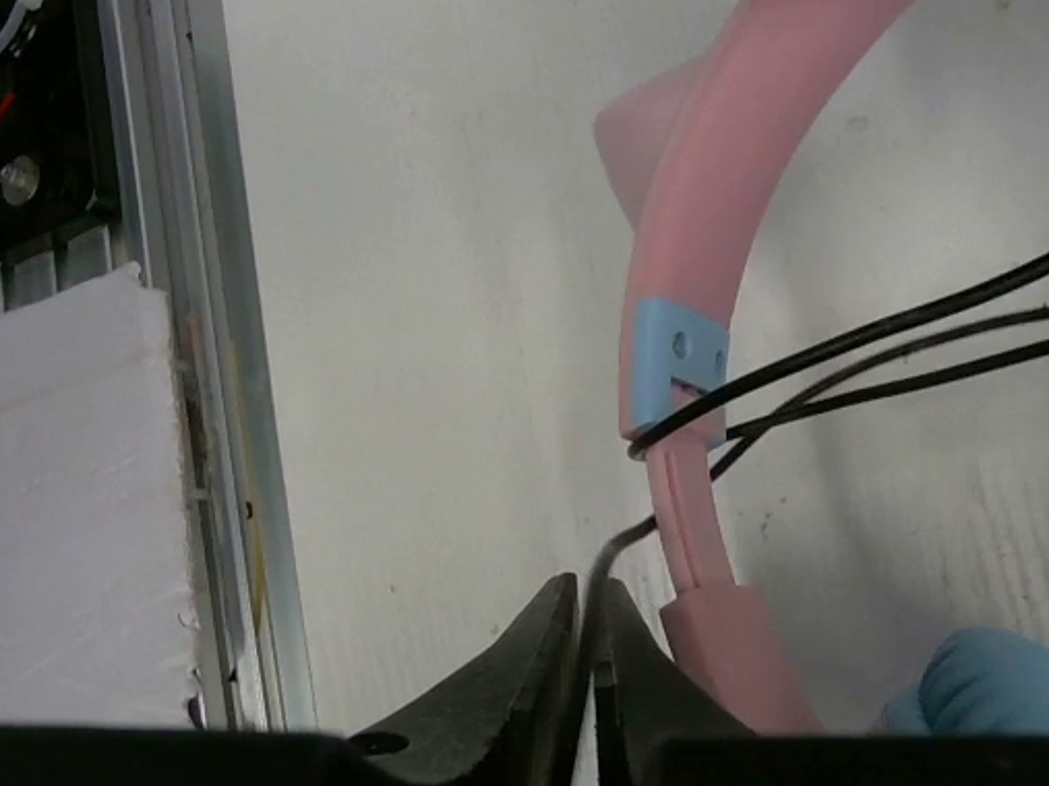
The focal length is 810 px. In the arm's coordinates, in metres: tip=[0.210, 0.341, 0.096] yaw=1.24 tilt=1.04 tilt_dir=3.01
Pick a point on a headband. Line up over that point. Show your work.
Headband: pixel (681, 228)
Going straight down, the gripper lands at: (686, 601)
Gap right in the picture ~ 0.020 m
Gap up in the picture ~ 0.065 m
Picture right, in the arm's axes = (cos(yaw), sin(yaw)) = (cos(1.24), sin(1.24)) = (0.325, 0.946)
Picture up, in the arm's axes = (-sin(yaw), cos(yaw)) = (-0.946, 0.325)
Move = gap right * picture right + gap up * picture up = 0.020 * (0.325, 0.946) + 0.065 * (-0.946, 0.325) = (-0.055, 0.040) m
Target = tip + move = (0.210, 0.341) + (-0.055, 0.040) = (0.155, 0.381) m
Distance to move = sqrt((-0.055)**2 + 0.040**2) = 0.068 m
Lined up already (within 0.02 m)? 0.068 >= 0.02, so no
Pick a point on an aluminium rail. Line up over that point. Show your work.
Aluminium rail: pixel (185, 311)
Going straight down, the gripper lands at: (686, 601)
Gap right in the picture ~ -0.193 m
Gap up in the picture ~ 0.105 m
Picture right, in the arm's axes = (cos(yaw), sin(yaw)) = (cos(1.24), sin(1.24)) = (0.325, 0.946)
Picture up, in the arm's axes = (-sin(yaw), cos(yaw)) = (-0.946, 0.325)
Move = gap right * picture right + gap up * picture up = -0.193 * (0.325, 0.946) + 0.105 * (-0.946, 0.325) = (-0.162, -0.148) m
Target = tip + move = (0.210, 0.341) + (-0.162, -0.148) = (0.048, 0.193) m
Distance to move = sqrt((-0.162)**2 + (-0.148)**2) = 0.219 m
Lined up already (within 0.02 m)? 0.219 >= 0.02, so no
